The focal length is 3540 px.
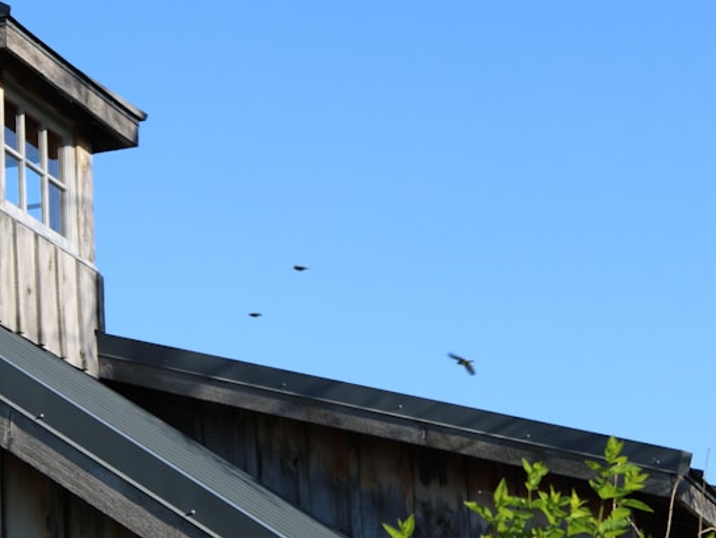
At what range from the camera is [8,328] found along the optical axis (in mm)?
21063

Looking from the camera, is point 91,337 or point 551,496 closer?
point 551,496

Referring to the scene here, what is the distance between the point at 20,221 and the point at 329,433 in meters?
2.74

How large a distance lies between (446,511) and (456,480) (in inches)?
7.0

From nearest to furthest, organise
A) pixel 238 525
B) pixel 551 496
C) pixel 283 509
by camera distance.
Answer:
1. pixel 551 496
2. pixel 238 525
3. pixel 283 509

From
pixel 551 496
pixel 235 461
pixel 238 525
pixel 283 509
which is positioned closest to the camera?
pixel 551 496

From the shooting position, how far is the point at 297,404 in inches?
797

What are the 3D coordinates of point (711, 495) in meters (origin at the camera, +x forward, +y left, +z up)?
(19.05, -1.89, -1.21)

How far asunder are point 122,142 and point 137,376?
3768 millimetres

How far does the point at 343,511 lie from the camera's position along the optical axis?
66.2ft

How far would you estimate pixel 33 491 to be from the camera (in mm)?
15312

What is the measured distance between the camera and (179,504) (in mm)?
13848

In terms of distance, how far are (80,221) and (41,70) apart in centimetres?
152

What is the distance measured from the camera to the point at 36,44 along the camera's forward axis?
22.6 meters

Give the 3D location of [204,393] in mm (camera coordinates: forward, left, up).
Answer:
(20843, 904, -734)

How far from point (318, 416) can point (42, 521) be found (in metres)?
4.99

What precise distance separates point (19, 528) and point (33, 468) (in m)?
0.26

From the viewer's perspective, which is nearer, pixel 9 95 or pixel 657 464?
pixel 657 464

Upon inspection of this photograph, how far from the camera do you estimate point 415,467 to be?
19936 mm

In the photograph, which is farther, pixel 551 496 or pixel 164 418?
pixel 164 418

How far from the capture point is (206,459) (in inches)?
722

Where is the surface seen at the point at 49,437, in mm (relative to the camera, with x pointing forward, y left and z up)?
(14373, 1254, -683)

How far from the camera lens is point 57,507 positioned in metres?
15.2
